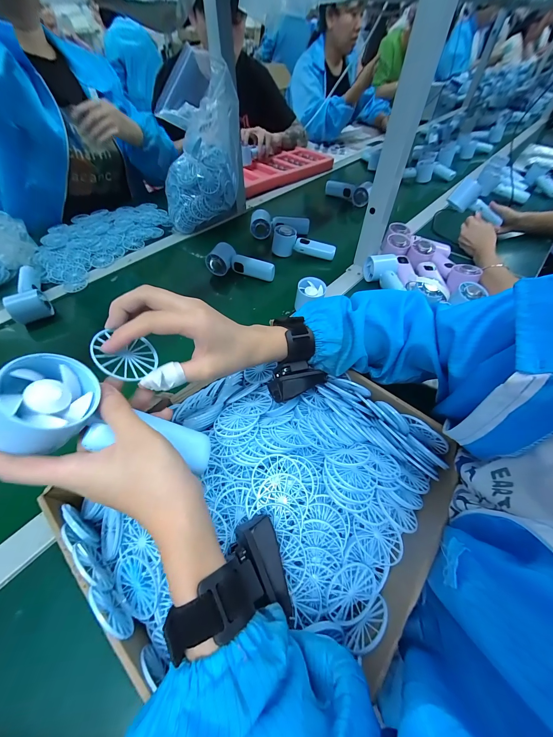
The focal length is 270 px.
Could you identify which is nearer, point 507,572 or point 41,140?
point 507,572

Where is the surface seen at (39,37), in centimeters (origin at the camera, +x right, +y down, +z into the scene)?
(-54.3, -75.7, 62.5)

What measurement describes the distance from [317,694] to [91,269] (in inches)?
31.00

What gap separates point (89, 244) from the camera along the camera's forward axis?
69.5 cm

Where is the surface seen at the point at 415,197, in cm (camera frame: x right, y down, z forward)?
(55.8, -68.6, 109.3)

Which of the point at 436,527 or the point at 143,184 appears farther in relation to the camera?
the point at 143,184

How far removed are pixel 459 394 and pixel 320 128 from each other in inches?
59.58

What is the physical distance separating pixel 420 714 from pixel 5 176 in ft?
3.622

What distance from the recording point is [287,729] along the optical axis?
5.40 inches

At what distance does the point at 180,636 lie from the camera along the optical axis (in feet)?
0.542

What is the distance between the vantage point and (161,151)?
805 mm

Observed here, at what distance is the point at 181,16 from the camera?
19.6 centimetres

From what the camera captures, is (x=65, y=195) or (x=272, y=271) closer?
(x=272, y=271)

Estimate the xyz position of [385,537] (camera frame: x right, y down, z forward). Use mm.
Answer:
(106, 166, 268)

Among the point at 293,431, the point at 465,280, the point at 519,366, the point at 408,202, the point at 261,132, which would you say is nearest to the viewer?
the point at 519,366

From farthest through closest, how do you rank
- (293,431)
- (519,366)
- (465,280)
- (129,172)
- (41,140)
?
(129,172)
(41,140)
(465,280)
(293,431)
(519,366)

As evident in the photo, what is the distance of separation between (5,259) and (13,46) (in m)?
0.425

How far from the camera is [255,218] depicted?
2.362 feet

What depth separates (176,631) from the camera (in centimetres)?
16.6

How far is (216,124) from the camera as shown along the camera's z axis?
0.648 meters

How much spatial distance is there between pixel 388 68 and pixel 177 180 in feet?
7.031

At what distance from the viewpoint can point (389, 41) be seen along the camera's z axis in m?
1.555

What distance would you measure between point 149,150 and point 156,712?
109.2 centimetres
